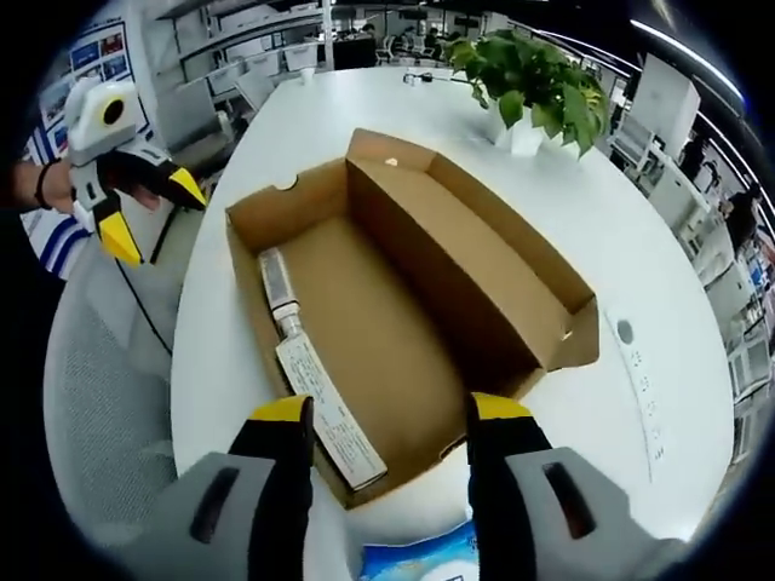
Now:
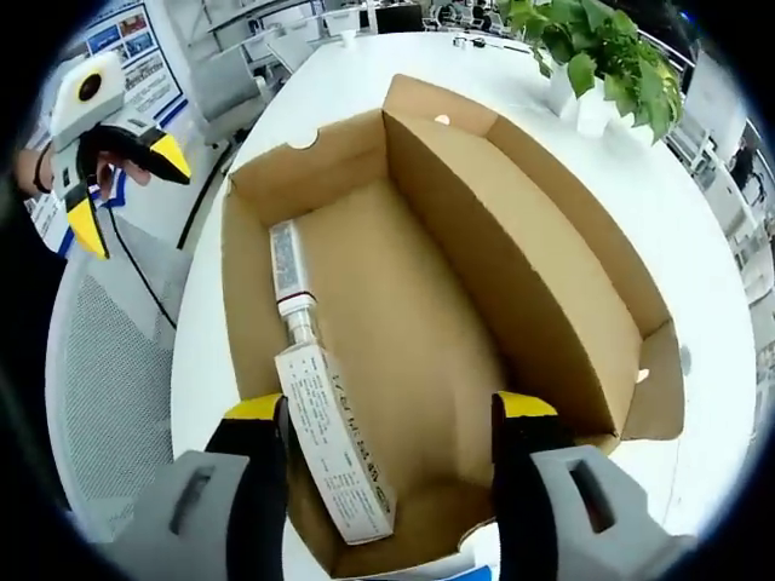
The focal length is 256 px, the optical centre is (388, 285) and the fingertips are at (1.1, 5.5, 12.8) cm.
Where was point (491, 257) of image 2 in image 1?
[432, 266]
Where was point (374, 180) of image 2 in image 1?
[339, 214]
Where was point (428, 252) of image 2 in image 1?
[385, 268]
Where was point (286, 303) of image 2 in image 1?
[279, 310]
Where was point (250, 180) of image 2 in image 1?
[244, 214]
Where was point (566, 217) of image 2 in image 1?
[495, 231]
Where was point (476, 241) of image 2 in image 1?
[421, 256]
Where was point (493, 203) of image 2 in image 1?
[429, 227]
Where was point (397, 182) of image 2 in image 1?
[358, 214]
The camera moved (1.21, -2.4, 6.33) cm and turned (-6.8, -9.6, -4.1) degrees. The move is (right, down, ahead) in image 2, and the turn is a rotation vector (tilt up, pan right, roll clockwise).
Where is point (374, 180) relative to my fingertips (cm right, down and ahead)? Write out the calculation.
Same point in image 1: (339, 214)
Lens distortion: too large to triangulate
Depth ≈ 25.9 cm
Right of the camera ≈ -1.5 cm
Down from the camera ≈ -11.3 cm
From the fingertips = (right, down, depth) - fingertips = (-1.5, -11.3, 25.9) - (1.1, 5.5, 12.8) = (-2.6, -16.8, 13.1) cm
Between the fingers? no
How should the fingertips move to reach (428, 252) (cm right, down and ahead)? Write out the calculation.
Same point in image 1: (385, 268)
Lens distortion: small
With the camera's turn undone = (385, 268) rotated by (6.8, 9.6, 4.1) degrees = (431, 238)
Parallax in y = 238 - 252 = -14 px
Pixels from centre = 238 - 285 = -47 px
Depth = (focal length * move down - pixels from centre * move ahead) / parallax = (256 * (-2.4) - (-47) * 6.33) / (-14) = (-614.4 - (-297.51)) / (-14) = -316.89 / (-14) = 22.6 cm
Right of the camera = (x - centre x) * depth / focal length = (428 - 388) * 22.6 / 256 = 3.5 cm
Down from the camera = (y - centre y) * depth / focal length = (252 - 285) * 22.6 / 256 = -2.9 cm
From the fingertips = (right, down, depth) - fingertips = (3.5, -2.9, 22.6) - (1.1, 5.5, 12.8) = (2.4, -8.4, 9.8) cm
Between the fingers? no
